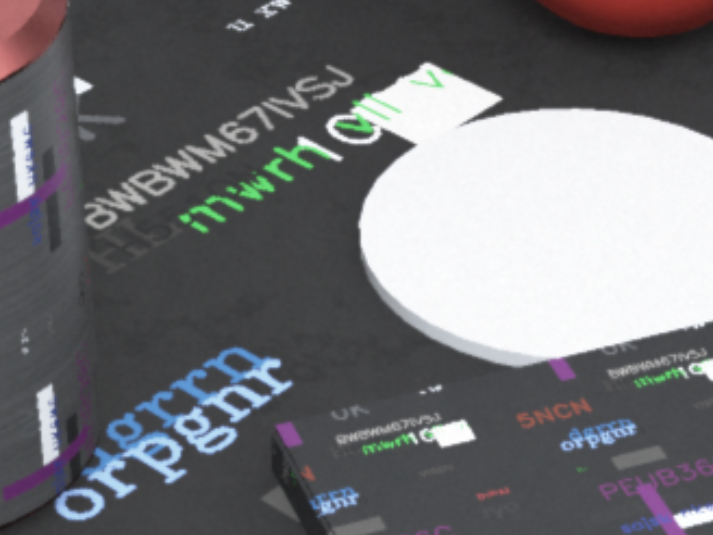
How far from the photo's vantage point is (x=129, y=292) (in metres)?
0.686

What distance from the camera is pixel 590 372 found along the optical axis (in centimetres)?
64.1

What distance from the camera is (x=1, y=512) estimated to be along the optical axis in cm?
61.3

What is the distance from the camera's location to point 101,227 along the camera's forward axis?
0.707 metres

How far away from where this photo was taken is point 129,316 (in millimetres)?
679

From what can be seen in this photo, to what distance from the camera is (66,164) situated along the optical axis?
0.589m

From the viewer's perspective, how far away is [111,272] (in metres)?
0.693
